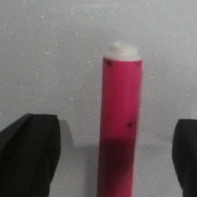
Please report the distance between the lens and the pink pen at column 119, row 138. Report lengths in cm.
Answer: Approximately 11.1 centimetres.
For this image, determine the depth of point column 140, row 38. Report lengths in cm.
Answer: Approximately 11.3 centimetres.
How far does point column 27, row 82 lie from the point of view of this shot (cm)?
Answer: Approximately 12.3 centimetres.
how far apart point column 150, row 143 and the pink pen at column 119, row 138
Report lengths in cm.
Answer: Approximately 2.1 centimetres.
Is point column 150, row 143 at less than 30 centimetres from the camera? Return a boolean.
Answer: True
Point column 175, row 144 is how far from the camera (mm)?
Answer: Approximately 107 millimetres.
